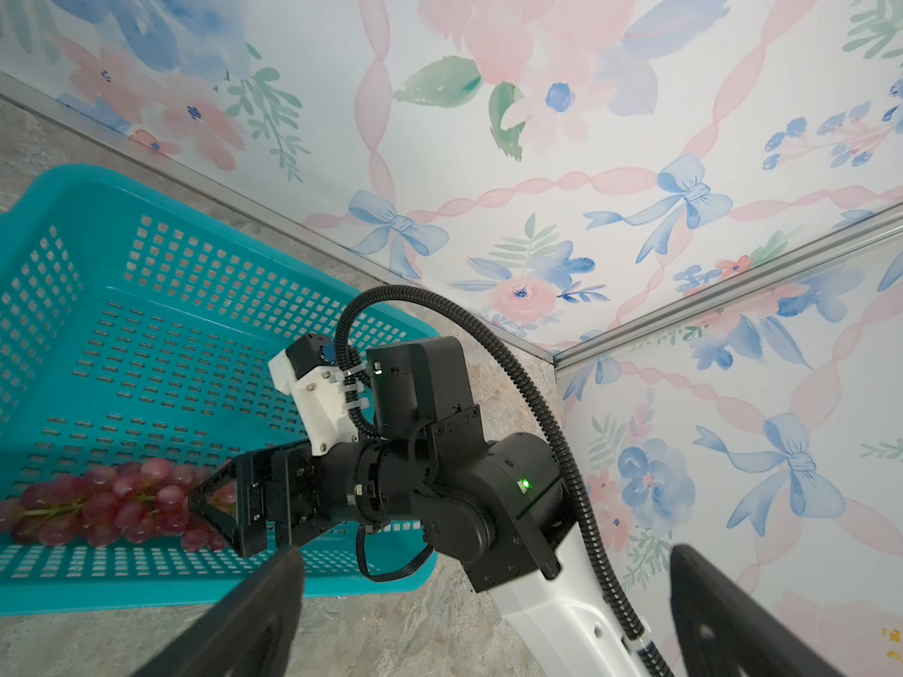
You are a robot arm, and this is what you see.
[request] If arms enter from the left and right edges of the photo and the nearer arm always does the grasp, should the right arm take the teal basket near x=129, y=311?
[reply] No
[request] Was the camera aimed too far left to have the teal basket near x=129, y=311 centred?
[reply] No
